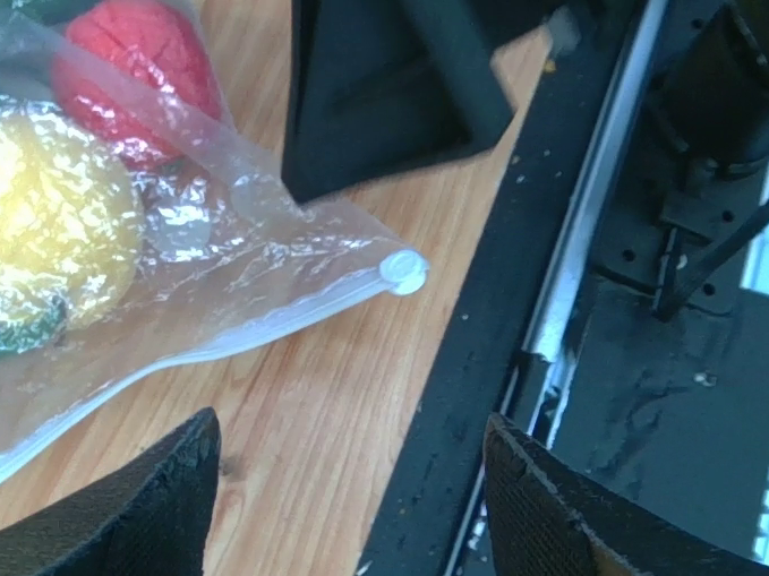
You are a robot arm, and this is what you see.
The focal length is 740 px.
Measuring the yellow round fruit at pixel [28, 198]'s sideways offset from the gripper along the camera's left-to-right axis, is it positive or negative?
a) positive
b) negative
Answer: b
Would lifting the yellow round fruit at pixel [28, 198] straight up in the picture leave it on the left side of the image?
a) no
b) yes
Answer: b
If this image were split down the middle into two tiles, which tile would lack the red berry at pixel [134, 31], left or right?
a) right
b) left
Answer: a
